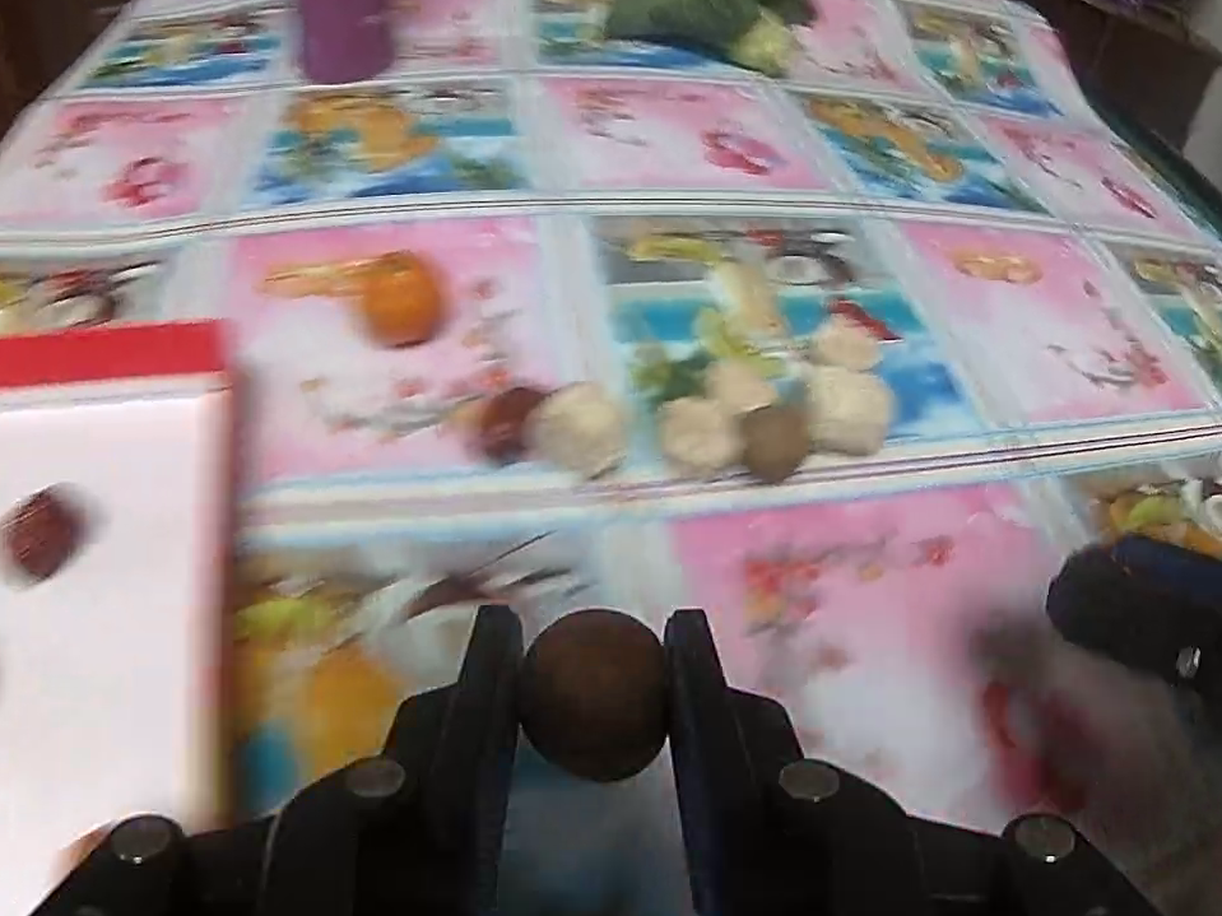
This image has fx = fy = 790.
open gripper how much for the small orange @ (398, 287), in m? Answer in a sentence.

Measured across, the small orange @ (398, 287) comes to 0.027 meters.

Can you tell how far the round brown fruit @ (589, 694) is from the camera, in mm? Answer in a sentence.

From the lens, the round brown fruit @ (589, 694) is about 105 millimeters away.

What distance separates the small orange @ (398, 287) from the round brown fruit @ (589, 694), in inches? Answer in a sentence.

The small orange @ (398, 287) and the round brown fruit @ (589, 694) sit about 6.7 inches from each other.

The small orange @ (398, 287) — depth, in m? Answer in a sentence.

The camera is separated from the small orange @ (398, 287) by 0.242 meters.

